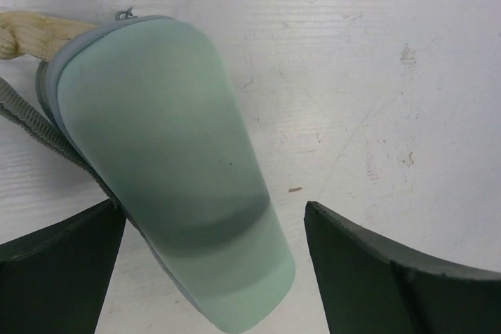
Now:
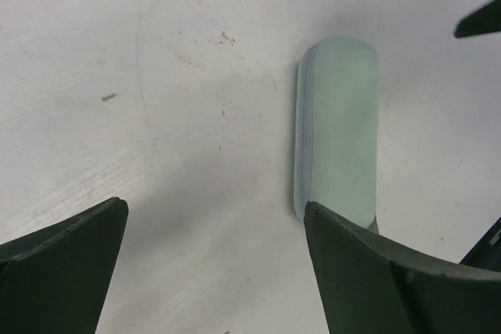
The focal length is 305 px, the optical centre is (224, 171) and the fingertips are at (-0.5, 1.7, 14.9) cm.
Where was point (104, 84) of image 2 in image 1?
[294, 180]
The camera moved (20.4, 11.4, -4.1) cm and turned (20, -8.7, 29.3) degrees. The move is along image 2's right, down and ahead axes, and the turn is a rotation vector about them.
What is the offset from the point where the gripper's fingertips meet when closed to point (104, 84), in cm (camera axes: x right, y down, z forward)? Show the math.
Match in image 1: (294, 180)
Lens distortion: small
Corrected for the turn = (294, 180) rotated by (-20, 8.7, -29.3) degrees = (372, 237)
Parallax in x = 372 - 104 = 268 px
Pixels from centre = 372 - 224 = 148 px
Depth = (focal length × move right - pixels from centre × move ahead) / parallax = (305 × 20.4 - 148 × (-4.1)) / 268 = (6222 - (-606.8)) / 268 = 6828.8 / 268 = 25.5 cm
Right of the camera = (x - centre x) × depth / focal length = (104 - 224) × 25.5 / 305 = -10.0 cm
Down from the camera = (y - centre y) × depth / focal length = (84 - 171) × 25.5 / 305 = -7.3 cm
Offset = (right, down, depth) - fingertips = (-10.0, -7.3, 25.5) - (-0.5, 1.7, 14.9) = (-9.5, -9.0, 10.6) cm
If I closed now, would that point be between the fingertips? no
